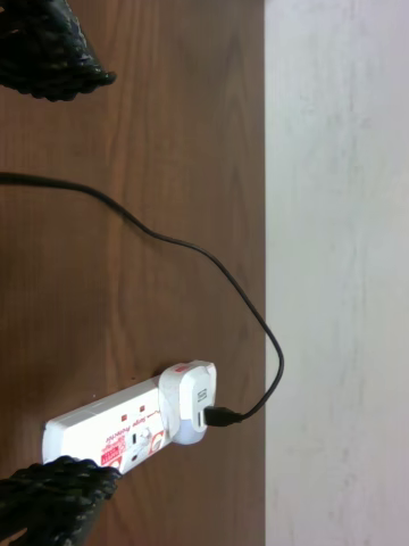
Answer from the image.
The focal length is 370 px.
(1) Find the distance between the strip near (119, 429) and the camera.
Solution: 300 millimeters
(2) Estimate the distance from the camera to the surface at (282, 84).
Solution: 601 millimeters
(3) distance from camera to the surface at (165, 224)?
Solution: 394 millimeters
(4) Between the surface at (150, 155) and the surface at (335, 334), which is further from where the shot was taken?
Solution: The surface at (335, 334)
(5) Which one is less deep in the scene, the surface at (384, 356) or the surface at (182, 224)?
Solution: The surface at (182, 224)
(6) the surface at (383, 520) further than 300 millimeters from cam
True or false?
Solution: True
